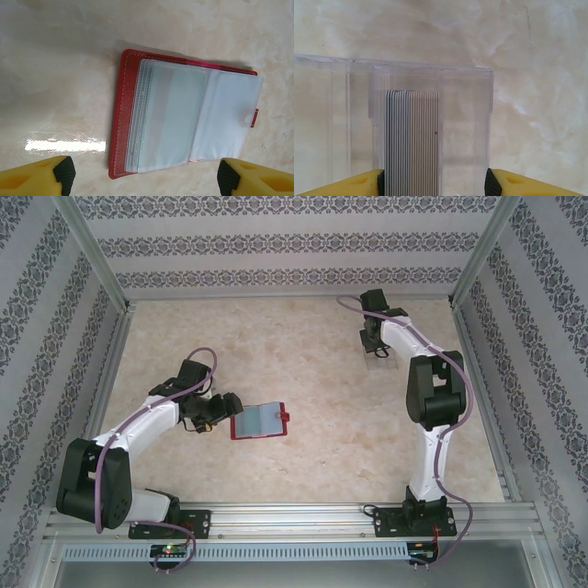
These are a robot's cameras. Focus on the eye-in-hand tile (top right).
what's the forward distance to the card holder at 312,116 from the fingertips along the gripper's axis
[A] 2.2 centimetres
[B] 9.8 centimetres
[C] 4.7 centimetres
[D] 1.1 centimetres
C
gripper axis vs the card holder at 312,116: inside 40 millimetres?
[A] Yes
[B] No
B
